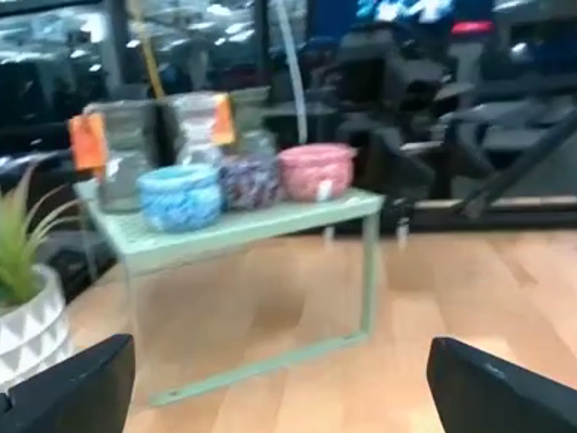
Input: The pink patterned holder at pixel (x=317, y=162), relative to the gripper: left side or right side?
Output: Right!
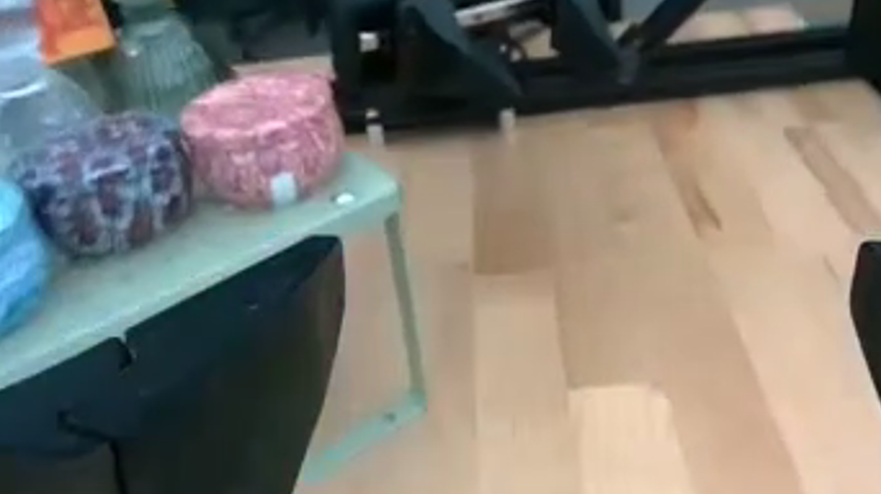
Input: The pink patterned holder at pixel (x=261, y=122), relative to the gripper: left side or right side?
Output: Left!
